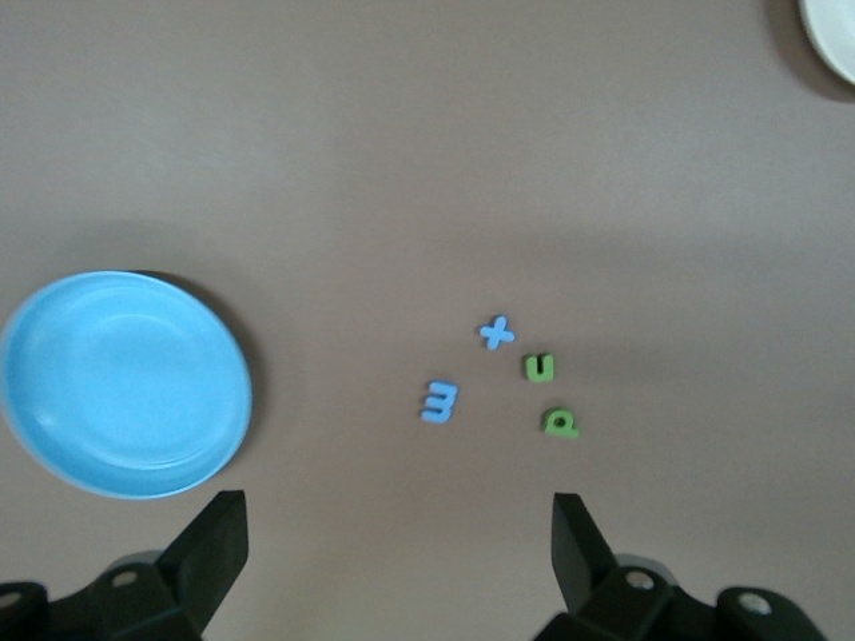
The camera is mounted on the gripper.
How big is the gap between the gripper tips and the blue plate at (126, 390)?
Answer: 37.5 centimetres
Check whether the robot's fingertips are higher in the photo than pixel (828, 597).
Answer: yes
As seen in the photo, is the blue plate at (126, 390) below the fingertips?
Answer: no
